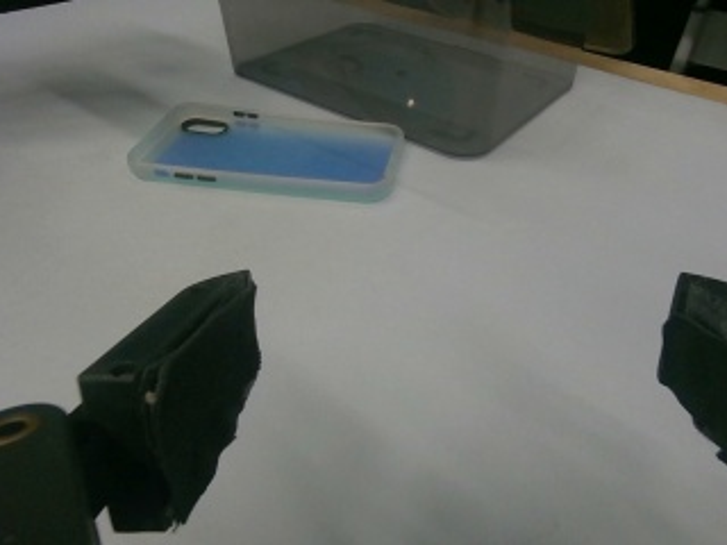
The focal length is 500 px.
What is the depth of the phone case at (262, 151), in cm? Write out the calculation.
Real span ≈ 15.4 cm
Edge pixels: (143, 138), (394, 166)
Apparent span = √((394 - 143)² + (166 - 138)²) = 253 px
Distance = focal length · real span / apparent span = 500 · 15.4 / 253 = 30.4 cm
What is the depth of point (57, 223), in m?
0.24
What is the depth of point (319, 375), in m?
0.18
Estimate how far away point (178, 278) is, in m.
0.22
